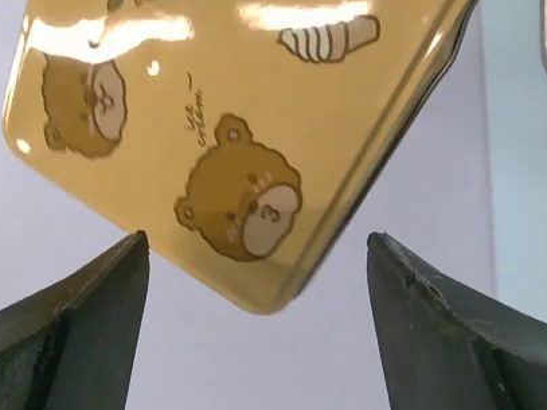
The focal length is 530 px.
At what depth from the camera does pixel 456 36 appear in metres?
0.123

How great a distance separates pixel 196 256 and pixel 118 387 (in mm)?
47

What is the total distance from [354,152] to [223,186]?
37mm

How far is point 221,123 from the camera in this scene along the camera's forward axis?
0.139 m

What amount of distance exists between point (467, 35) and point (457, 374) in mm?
652

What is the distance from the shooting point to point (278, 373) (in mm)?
734

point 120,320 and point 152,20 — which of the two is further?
point 152,20

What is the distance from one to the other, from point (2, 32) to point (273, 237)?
0.567 metres

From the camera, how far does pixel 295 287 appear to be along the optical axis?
0.147 metres

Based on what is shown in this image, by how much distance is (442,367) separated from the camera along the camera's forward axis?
8.6cm

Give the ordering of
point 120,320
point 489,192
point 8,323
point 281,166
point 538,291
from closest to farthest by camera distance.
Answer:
point 8,323 → point 120,320 → point 281,166 → point 538,291 → point 489,192

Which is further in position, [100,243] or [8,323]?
[100,243]

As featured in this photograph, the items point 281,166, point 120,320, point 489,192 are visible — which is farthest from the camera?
point 489,192

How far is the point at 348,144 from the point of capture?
0.130 m

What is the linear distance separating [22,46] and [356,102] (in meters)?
0.108

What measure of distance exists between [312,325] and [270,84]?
2.043 feet

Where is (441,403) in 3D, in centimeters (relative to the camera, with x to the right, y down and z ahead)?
(2.7, 3.2, 8.7)

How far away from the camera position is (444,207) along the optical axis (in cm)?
69.4

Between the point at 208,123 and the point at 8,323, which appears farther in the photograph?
the point at 208,123

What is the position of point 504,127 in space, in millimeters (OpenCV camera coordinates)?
(277, -94, 627)

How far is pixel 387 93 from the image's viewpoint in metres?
0.124

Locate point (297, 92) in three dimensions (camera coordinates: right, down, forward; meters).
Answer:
(0.006, -0.028, 0.130)

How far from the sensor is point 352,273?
0.708 meters
